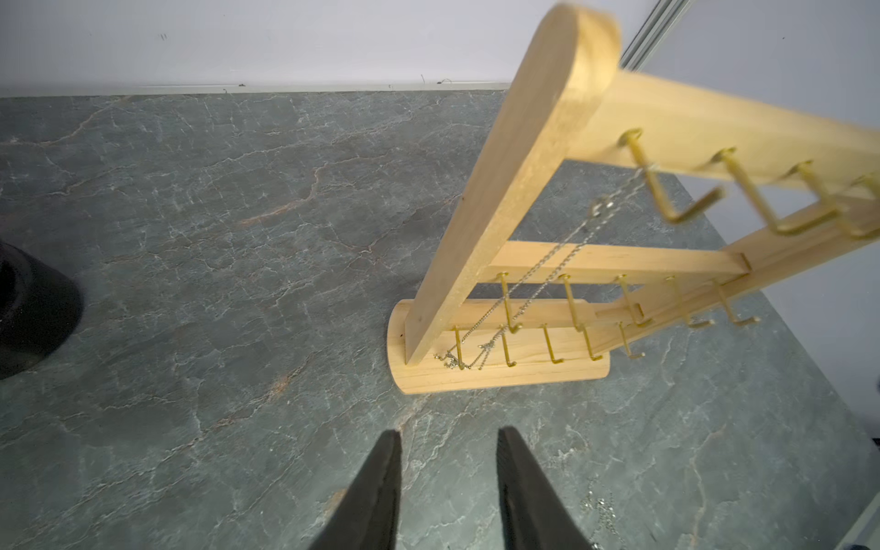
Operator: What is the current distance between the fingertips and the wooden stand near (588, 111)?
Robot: The gap is 4 inches.
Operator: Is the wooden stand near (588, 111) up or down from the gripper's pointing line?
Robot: Shift up.
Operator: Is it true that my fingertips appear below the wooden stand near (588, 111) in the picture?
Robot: Yes.
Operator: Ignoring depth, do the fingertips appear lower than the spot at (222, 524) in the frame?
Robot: No.
